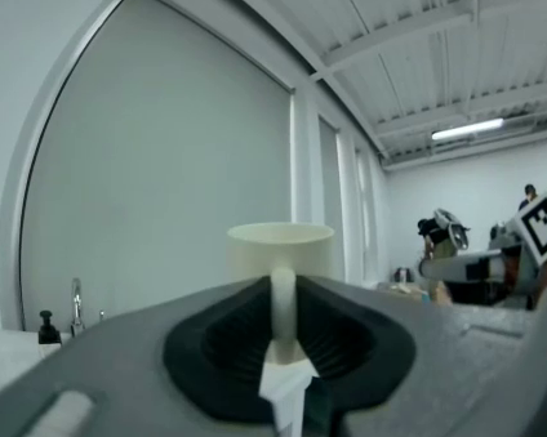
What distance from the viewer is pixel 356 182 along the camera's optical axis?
2.643m

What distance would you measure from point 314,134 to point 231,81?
3.304 feet

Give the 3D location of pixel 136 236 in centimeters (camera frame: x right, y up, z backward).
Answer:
(-65.9, -10.9, -83.6)

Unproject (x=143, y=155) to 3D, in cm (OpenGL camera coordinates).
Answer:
(-67.5, 30.5, -85.6)

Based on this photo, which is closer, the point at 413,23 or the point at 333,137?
the point at 413,23

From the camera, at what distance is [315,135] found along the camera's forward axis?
1.927 meters

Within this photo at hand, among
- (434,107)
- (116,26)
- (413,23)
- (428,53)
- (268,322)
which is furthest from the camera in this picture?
(434,107)

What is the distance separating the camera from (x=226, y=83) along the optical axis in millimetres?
1266

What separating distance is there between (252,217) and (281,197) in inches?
15.44

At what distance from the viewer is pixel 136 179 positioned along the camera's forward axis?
2.735 feet

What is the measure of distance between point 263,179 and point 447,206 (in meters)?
3.974

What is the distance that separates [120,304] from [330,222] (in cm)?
216.3

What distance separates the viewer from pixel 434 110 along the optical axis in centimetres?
242.5

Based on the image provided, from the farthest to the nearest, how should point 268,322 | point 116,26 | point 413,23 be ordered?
point 413,23
point 116,26
point 268,322

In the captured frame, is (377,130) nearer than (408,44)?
No

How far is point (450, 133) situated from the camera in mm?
2469

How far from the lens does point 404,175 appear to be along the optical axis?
378.7 centimetres

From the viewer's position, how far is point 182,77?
99.2 cm

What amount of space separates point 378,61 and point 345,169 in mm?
1555

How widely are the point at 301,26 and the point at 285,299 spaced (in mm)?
2375

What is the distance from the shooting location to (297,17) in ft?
4.184

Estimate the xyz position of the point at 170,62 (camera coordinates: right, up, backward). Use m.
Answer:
(-0.680, 0.986, -0.915)

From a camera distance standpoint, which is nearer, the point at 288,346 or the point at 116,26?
the point at 288,346
